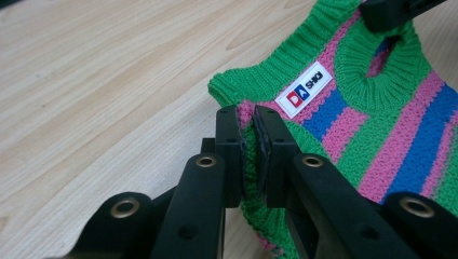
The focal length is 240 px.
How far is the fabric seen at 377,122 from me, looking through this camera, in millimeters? Close to 136 millimeters.
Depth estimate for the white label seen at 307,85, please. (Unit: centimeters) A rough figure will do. 13 centimeters.
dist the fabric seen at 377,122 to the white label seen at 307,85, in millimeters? approx 48 millimeters
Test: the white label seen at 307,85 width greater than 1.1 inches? Nope
